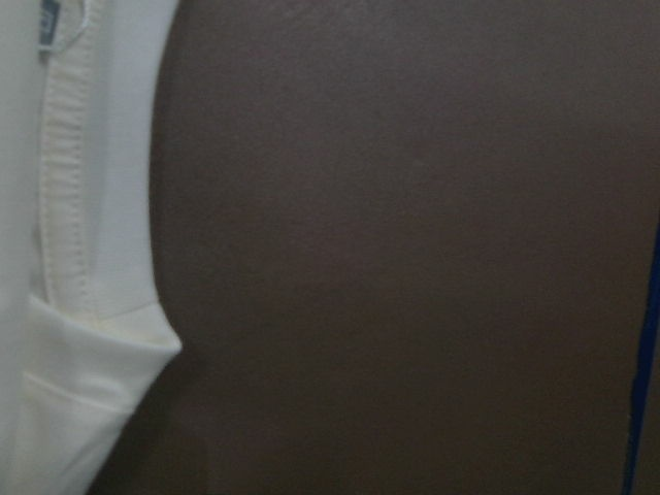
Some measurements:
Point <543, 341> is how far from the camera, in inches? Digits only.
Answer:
7.6
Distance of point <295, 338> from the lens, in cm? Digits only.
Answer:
16.0
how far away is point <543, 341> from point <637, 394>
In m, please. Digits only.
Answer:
0.060
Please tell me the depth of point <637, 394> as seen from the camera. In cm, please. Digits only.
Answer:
21.1
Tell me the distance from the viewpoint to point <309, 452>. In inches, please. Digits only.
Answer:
6.4
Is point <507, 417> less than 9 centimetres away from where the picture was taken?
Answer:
nope
